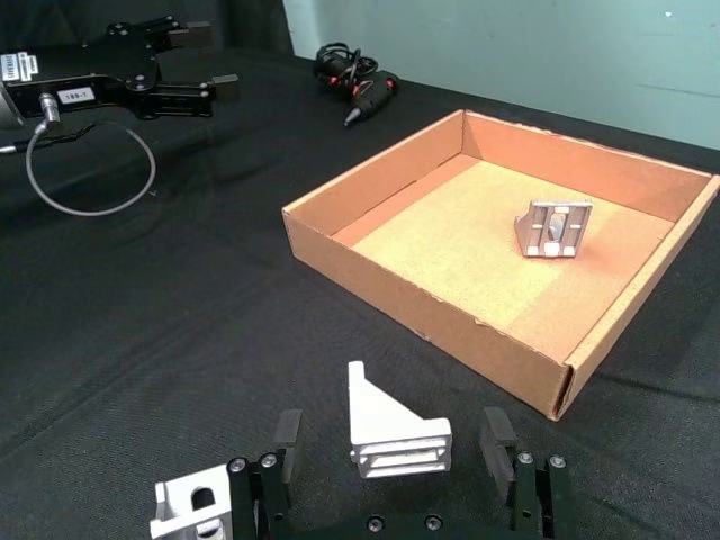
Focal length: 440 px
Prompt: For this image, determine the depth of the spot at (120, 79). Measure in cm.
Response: roughly 30.6 centimetres

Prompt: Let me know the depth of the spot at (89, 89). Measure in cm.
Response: roughly 30.8 centimetres

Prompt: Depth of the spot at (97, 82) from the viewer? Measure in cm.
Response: roughly 30.6 centimetres

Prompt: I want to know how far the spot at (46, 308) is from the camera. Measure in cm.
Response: roughly 30.0 centimetres

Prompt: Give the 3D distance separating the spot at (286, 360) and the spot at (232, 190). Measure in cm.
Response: roughly 20.6 centimetres

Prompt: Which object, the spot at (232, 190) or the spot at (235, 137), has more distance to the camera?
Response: the spot at (235, 137)

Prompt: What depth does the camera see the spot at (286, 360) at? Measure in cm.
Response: roughly 25.0 centimetres

